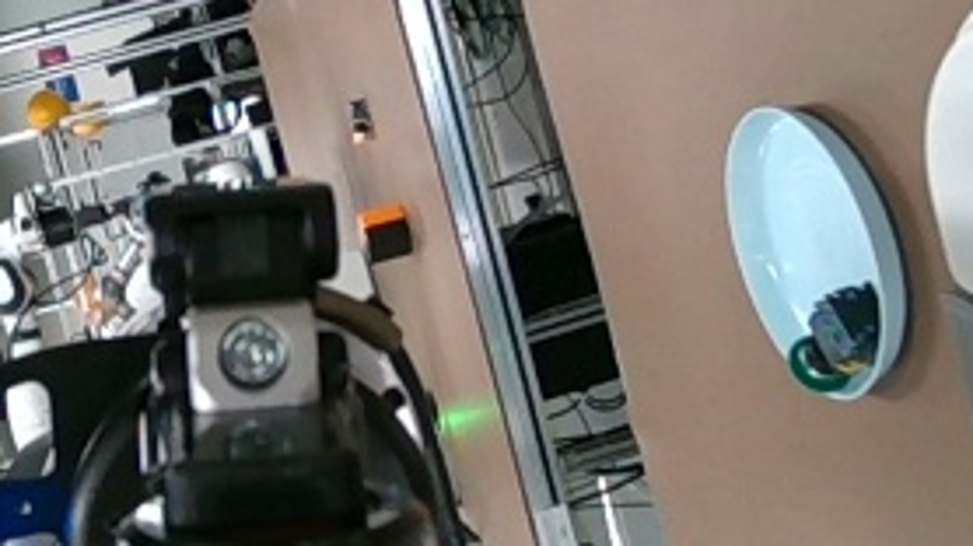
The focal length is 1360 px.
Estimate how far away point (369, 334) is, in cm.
28.3
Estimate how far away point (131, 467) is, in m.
0.270
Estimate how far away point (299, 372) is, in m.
0.195
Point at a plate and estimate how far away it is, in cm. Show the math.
Location: (813, 232)
Edge pixels: (777, 110), (859, 396)
Size in the image = √((859 - 777)² + (396 - 110)²) = 298 px
Real size ≈ 17.6 cm
Distance = focal length × real size / size in the image = 1360 × 17.6 / 298 = 80.3 cm
